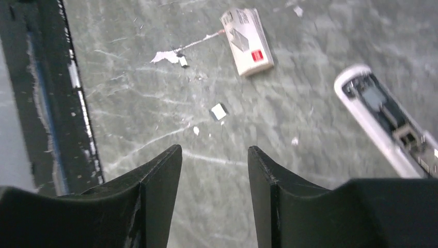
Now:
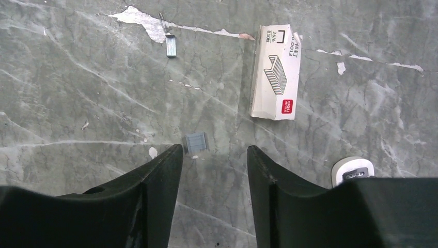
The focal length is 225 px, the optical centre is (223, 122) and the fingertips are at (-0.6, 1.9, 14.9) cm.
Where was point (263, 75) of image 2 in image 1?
[232, 45]
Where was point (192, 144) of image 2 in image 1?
[216, 115]
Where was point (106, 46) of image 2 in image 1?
[153, 79]
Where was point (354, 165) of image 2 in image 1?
[348, 75]
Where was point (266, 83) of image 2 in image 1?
[235, 49]
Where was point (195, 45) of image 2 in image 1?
[195, 53]
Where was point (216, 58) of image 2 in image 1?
[210, 54]
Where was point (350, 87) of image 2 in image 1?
[314, 20]
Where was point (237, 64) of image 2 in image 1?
[223, 50]
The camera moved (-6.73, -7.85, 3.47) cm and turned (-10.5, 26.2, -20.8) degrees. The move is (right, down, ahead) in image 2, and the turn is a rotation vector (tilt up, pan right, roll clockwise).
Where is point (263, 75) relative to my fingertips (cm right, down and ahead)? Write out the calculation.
In image 1: (232, 45)
Lens distortion: small
Corrected for the turn = (232, 45) rotated by (10.5, -26.2, 20.8) degrees = (163, -22)
Shift in x = 163 - 263 = -100 px
Pixels from centre = 163 - 223 = -60 px
Depth = (focal length * move right - pixels from centre * move ahead) / shift = (225 * (-6.73) - (-60) * 3.47) / (-100) = (-1514.25 - (-208.2)) / (-100) = -1306.05 / (-100) = 13.1 cm
Right of the camera = (x - centre x) * depth / focal length = (263 - 223) * 13.1 / 225 = 2.3 cm
Down from the camera = (y - centre y) * depth / focal length = (75 - 122) * 13.1 / 225 = -2.7 cm
Offset = (right, down, depth) - fingertips = (2.3, -2.7, 13.1) - (-0.6, 1.9, 14.9) = (2.9, -4.6, -1.8) cm
Would closing now pinch that exact spot? no
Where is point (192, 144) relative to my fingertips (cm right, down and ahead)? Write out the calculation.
In image 1: (216, 115)
Lens distortion: small
Corrected for the turn = (216, 115) rotated by (10.5, -26.2, 20.8) degrees = (116, 46)
Shift in y = 46 - 144 = -98 px
Pixels from centre = 46 - 122 = -76 px
Depth = (focal length * move down - pixels from centre * move ahead) / shift = (225 * (-7.85) - (-76) * 3.47) / (-98) = (-1766.25 - (-263.72)) / (-98) = -1502.53 / (-98) = 15.3 cm
Right of the camera = (x - centre x) * depth / focal length = (192 - 223) * 15.3 / 225 = -2.1 cm
Down from the camera = (y - centre y) * depth / focal length = (144 - 122) * 15.3 / 225 = 1.5 cm
Offset = (right, down, depth) - fingertips = (-2.1, 1.5, 15.3) - (-0.6, 1.9, 14.9) = (-1.5, -0.4, 0.4) cm
Would closing now pinch that exact spot? maybe
